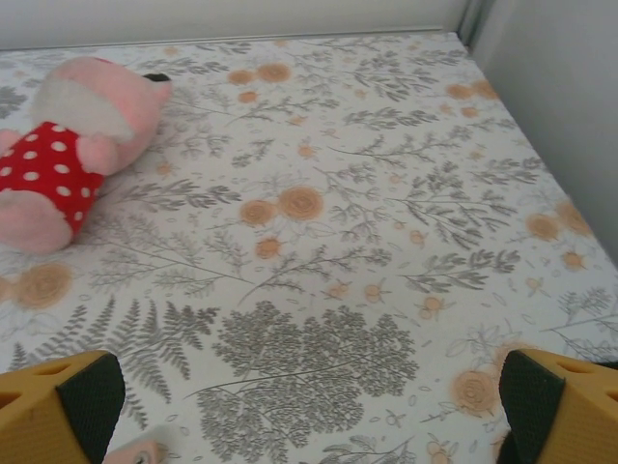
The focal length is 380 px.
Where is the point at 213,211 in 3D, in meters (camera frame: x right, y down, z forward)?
(-0.086, -0.018, 0.339)

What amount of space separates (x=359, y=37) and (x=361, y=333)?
41.6 cm

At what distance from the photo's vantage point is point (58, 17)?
0.50 meters

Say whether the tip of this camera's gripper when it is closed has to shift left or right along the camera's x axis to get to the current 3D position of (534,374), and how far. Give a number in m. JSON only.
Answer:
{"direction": "right", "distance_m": 0.048}

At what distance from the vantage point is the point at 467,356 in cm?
27.6

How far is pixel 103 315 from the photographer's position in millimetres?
281

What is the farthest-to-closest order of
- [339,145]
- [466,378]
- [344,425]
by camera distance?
[339,145], [466,378], [344,425]

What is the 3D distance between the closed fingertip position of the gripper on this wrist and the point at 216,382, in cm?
19.0

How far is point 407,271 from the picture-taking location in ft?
1.03

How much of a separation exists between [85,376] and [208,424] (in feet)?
0.62

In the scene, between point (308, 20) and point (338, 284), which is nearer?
point (338, 284)

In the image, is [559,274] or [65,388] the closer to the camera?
[65,388]

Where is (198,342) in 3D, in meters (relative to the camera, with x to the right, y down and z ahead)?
(-0.080, 0.080, 0.273)

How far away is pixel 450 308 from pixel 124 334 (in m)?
0.25

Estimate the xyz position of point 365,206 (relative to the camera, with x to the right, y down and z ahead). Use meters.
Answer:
(0.051, -0.023, 0.351)

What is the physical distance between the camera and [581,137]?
1.521 feet

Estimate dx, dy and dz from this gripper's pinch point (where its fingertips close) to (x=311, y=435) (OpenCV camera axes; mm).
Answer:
(0, 97, 149)

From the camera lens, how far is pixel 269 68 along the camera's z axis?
0.47 metres

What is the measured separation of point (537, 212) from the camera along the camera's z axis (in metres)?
0.36

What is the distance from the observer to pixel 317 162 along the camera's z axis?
378 mm

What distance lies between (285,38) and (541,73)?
1.151 feet

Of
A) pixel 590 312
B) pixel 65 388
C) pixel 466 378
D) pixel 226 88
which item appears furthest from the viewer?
pixel 226 88

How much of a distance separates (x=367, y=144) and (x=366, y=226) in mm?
105

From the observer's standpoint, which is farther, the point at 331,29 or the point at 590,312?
the point at 331,29

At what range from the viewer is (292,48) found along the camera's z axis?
491 millimetres

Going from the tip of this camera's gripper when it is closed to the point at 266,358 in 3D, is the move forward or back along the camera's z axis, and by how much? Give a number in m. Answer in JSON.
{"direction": "forward", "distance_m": 0.176}

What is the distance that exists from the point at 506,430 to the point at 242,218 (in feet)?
0.83
